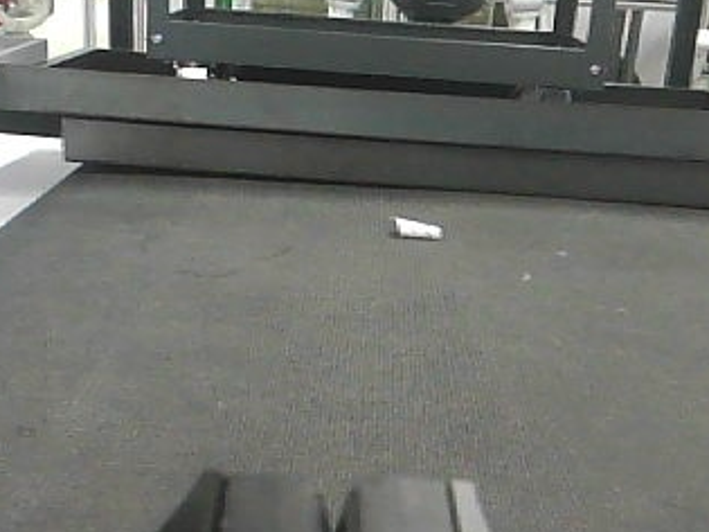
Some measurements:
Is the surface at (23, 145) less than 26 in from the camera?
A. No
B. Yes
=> A
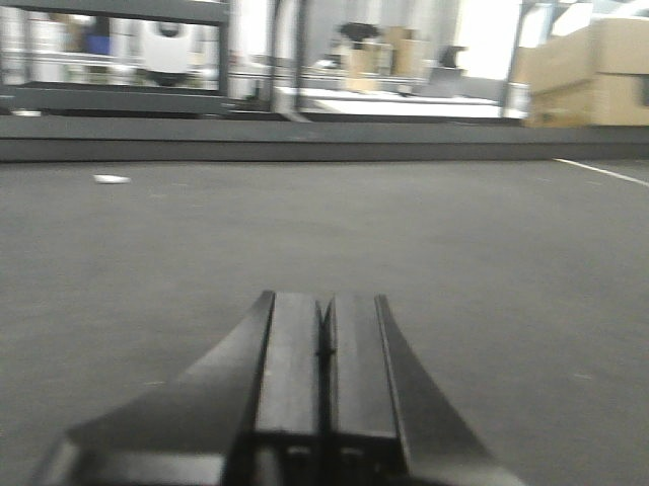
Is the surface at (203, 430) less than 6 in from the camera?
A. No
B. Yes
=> B
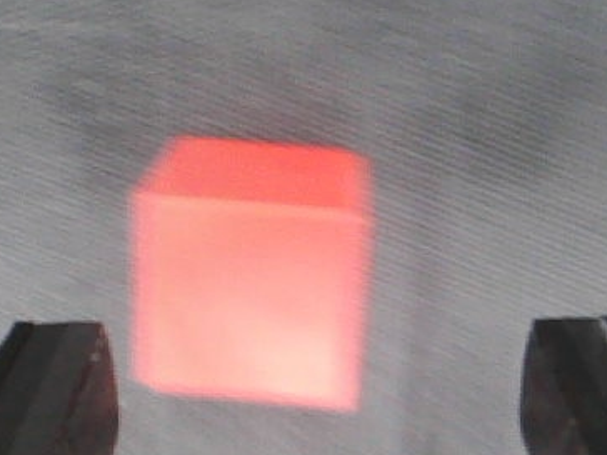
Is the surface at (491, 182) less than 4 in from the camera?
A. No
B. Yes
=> A
